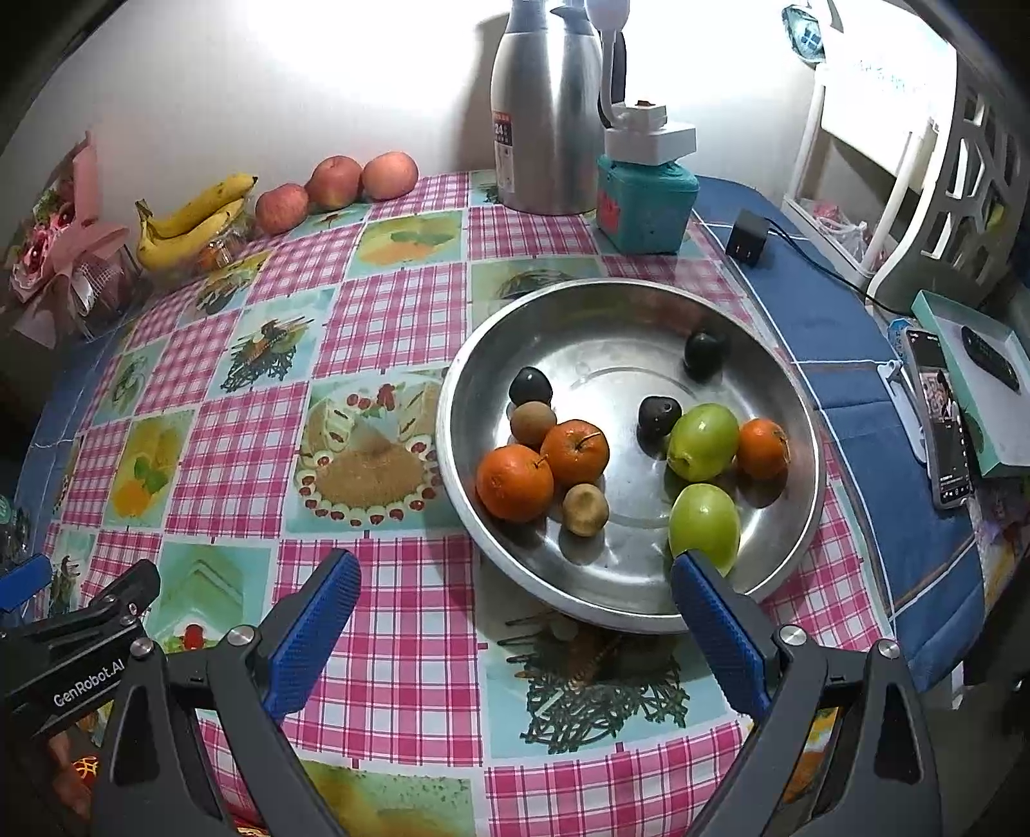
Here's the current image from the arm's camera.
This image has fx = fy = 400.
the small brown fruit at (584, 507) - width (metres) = 0.023
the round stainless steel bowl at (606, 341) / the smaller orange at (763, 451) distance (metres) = 0.136
